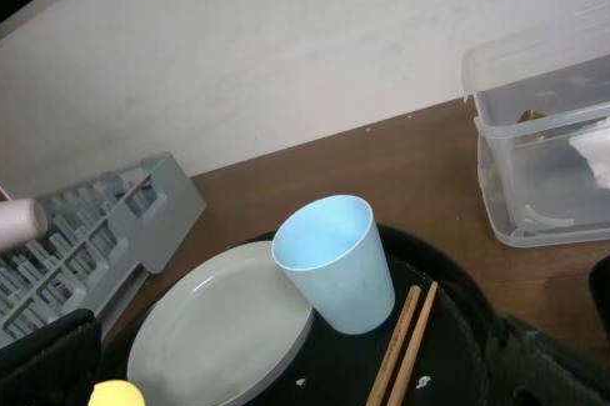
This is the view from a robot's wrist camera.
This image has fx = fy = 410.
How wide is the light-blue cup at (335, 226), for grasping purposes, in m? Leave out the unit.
0.065
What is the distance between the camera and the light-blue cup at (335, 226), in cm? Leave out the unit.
31.9
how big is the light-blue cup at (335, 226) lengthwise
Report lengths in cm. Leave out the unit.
10.2
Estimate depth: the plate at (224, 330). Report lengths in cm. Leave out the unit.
37.3
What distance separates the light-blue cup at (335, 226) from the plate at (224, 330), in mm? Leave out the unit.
150
